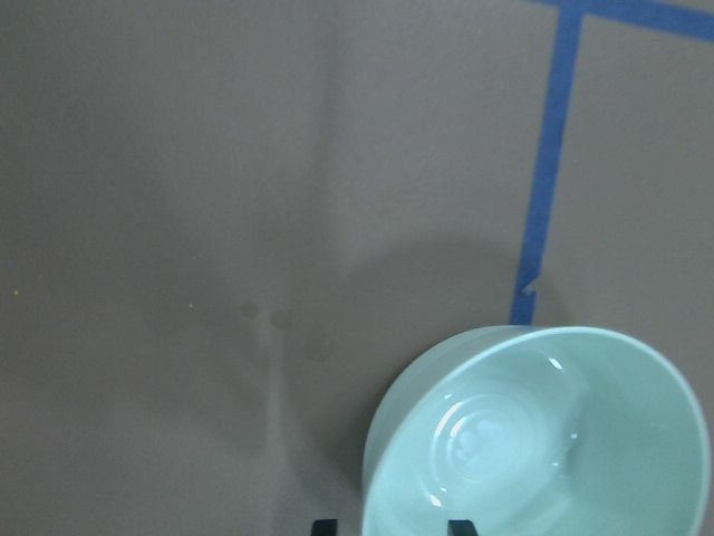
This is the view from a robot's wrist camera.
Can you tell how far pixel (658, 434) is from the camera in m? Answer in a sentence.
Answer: Pixel (658, 434) lies at roughly 0.181 m from the camera.
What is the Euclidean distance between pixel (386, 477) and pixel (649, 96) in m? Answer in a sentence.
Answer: A straight line from pixel (386, 477) to pixel (649, 96) would be 0.173 m long.
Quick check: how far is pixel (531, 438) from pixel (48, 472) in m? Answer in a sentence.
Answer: A straight line from pixel (531, 438) to pixel (48, 472) would be 0.174 m long.
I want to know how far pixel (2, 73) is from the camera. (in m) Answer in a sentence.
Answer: The estimated depth of pixel (2, 73) from the camera is 0.150 m.
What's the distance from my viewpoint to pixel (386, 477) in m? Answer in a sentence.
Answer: Pixel (386, 477) appears at a camera distance of 0.189 m.
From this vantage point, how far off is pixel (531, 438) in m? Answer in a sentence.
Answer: The photo places pixel (531, 438) at a depth of 0.203 m.
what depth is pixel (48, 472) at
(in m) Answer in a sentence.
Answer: Measured from the camera, pixel (48, 472) is 0.172 m away.
